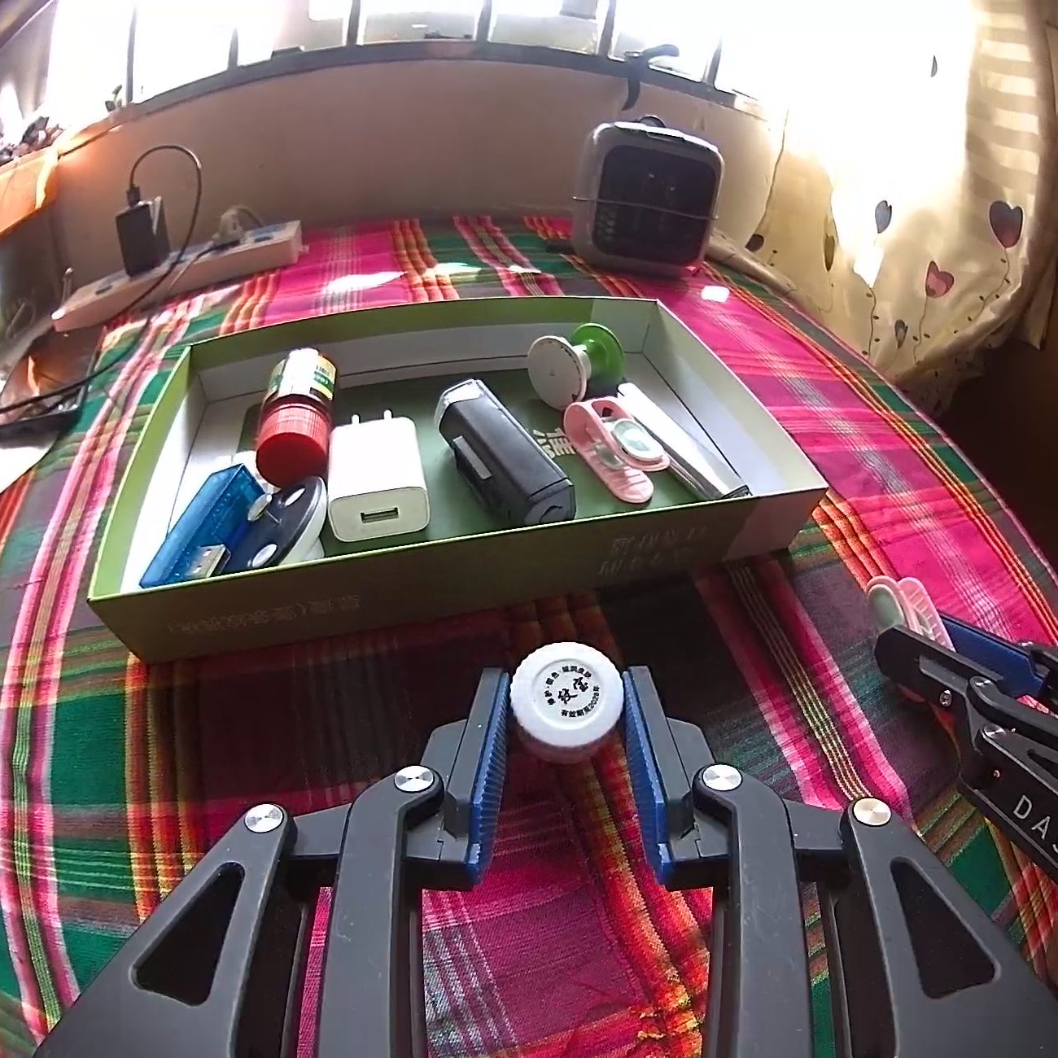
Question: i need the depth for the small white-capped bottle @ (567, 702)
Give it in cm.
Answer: Around 11.1 cm.

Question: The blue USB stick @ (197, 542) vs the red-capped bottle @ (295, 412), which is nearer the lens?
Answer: The blue USB stick, by the look of it.

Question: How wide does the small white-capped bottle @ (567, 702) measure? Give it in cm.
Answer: Probably around 2.6 cm.

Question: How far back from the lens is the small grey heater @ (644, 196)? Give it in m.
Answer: That's 0.320 m.

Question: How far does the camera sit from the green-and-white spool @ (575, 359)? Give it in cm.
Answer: Looks like 19.6 cm.

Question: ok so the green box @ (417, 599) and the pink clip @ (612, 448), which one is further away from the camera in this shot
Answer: The pink clip, I'd say.

